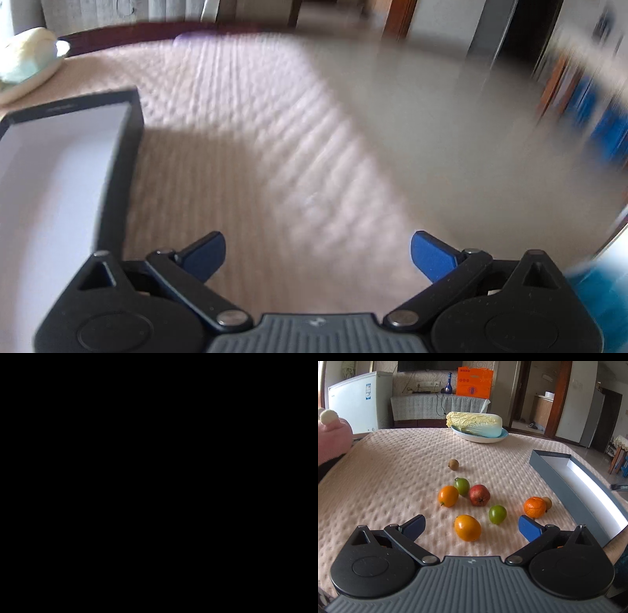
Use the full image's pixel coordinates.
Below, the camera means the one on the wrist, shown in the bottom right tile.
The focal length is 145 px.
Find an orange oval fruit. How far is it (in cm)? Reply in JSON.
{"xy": [467, 528], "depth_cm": 17.1}
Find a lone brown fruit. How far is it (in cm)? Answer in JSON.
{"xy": [453, 464], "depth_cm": 30.2}
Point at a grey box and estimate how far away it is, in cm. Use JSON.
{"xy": [575, 485], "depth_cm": 32.3}
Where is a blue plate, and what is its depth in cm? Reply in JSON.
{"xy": [492, 439], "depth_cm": 42.5}
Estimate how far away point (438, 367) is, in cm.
145.8
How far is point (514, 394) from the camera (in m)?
1.852
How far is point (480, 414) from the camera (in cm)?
45.2
